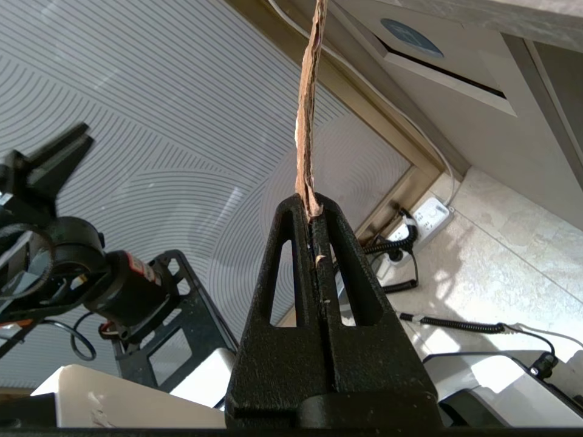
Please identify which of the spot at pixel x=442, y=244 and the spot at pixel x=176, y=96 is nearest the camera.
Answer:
spot at pixel x=176, y=96
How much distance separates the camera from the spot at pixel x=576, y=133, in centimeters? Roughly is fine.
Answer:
51
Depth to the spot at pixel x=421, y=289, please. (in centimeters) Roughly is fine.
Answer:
115
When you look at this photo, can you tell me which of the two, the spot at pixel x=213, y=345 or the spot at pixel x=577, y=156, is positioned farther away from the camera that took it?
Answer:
spot at pixel x=577, y=156
